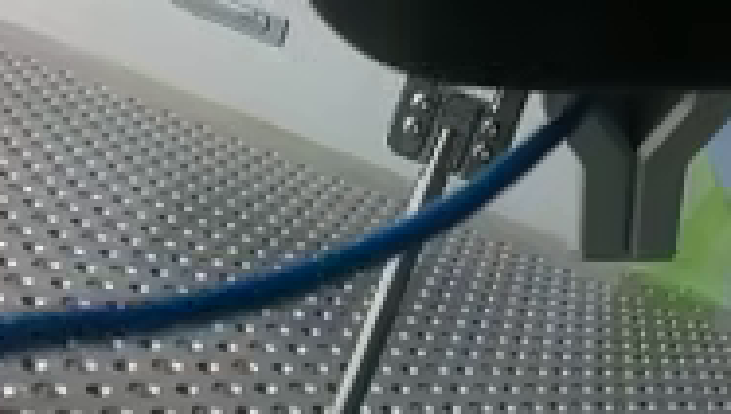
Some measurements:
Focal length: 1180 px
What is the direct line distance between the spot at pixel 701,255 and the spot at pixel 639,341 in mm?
roughly 172 mm
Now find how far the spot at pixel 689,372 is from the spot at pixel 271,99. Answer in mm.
roughly 711 mm
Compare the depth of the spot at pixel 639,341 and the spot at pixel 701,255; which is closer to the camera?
the spot at pixel 639,341
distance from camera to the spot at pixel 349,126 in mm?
roughly 1190 mm
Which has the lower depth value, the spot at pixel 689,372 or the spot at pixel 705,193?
the spot at pixel 689,372
